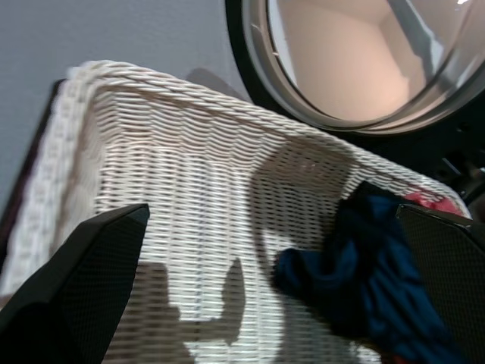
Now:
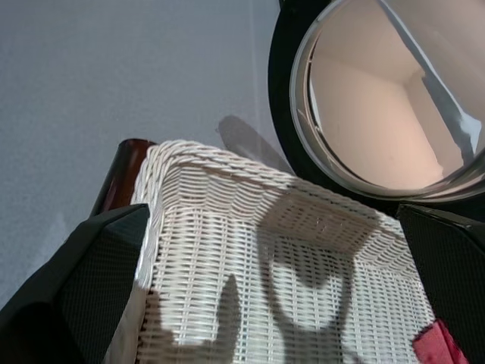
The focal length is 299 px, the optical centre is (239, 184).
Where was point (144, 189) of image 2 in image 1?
[65, 110]
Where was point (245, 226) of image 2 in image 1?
[199, 160]
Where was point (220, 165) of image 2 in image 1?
[156, 88]
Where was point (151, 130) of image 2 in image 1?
hidden
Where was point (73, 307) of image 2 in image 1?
on the gripper
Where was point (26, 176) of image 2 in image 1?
out of view
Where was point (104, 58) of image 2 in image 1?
out of view
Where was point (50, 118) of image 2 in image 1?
out of view
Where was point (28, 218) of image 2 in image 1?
out of view
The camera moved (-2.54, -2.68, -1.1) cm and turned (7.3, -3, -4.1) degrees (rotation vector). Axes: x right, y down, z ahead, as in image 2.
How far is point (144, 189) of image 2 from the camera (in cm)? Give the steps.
Match in image 1: (65, 110)
Lens distortion: small
Corrected for the turn = (65, 110) rotated by (-7.3, 3, 4.1) degrees = (93, 140)
Parallax in x = 93 - 144 = -51 px
Pixels from centre = 93 - 239 = -146 px
Depth = (focal length * move right - pixels from centre * move ahead) / parallax = (299 * (-2.54) - (-146) * (-1.1)) / (-51) = (-759.46 - 160.6) / (-51) = -920.06 / (-51) = 18.0 cm
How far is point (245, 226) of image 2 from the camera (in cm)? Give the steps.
Match in image 1: (199, 160)
Lens distortion: small
Corrected for the turn = (199, 160) rotated by (-7.3, 3, 4.1) degrees = (215, 196)
Parallax in x = 215 - 245 = -30 px
Pixels from centre = 215 - 239 = -24 px
Depth = (focal length * move right - pixels from centre * move ahead) / parallax = (299 * (-2.54) - (-24) * (-1.1)) / (-30) = (-759.46 - 26.4) / (-30) = -785.86 / (-30) = 26.2 cm
